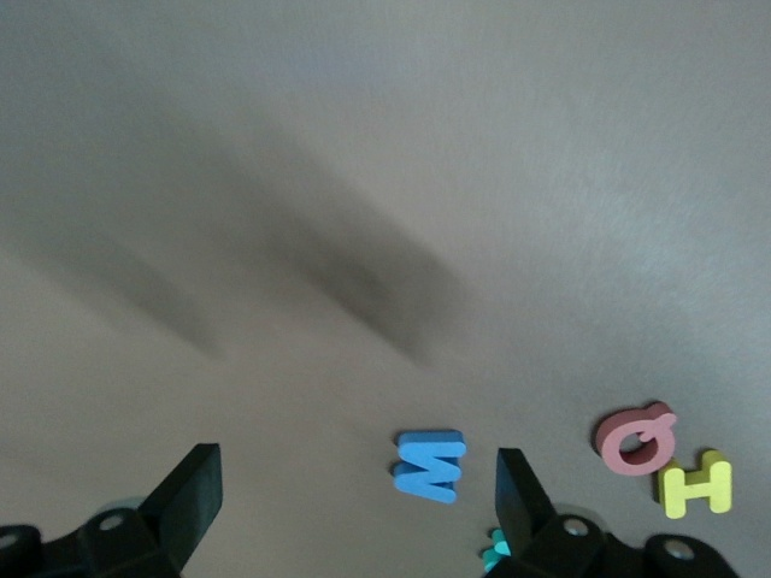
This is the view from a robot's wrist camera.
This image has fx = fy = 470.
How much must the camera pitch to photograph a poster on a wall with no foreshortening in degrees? approximately 69°
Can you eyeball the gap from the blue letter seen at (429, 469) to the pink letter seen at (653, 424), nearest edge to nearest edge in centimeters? approximately 6 cm
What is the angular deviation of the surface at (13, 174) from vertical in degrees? approximately 90°
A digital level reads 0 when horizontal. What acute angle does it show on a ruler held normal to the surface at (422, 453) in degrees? approximately 87°
